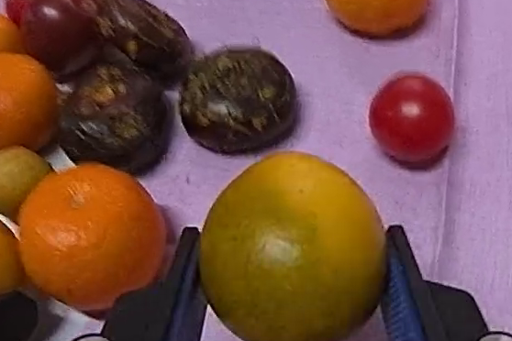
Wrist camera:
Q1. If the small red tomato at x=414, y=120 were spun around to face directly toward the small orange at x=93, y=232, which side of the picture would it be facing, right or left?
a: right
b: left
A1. b: left

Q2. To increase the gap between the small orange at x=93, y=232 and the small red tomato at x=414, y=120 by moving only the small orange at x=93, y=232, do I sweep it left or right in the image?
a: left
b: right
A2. a: left

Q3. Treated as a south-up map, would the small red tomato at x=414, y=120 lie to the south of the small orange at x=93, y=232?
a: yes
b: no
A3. a: yes

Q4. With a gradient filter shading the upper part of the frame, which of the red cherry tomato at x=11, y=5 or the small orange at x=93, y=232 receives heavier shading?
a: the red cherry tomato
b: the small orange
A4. a: the red cherry tomato

